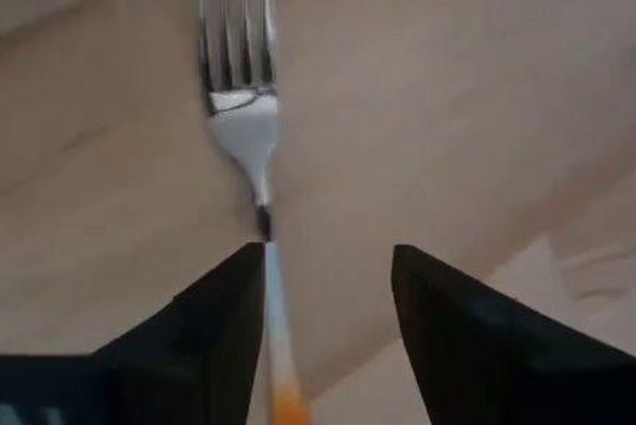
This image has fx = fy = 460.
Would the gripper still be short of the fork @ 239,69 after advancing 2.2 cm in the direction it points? yes
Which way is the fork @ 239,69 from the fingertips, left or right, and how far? Looks like 25 mm left.
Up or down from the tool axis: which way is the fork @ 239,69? Shift up.
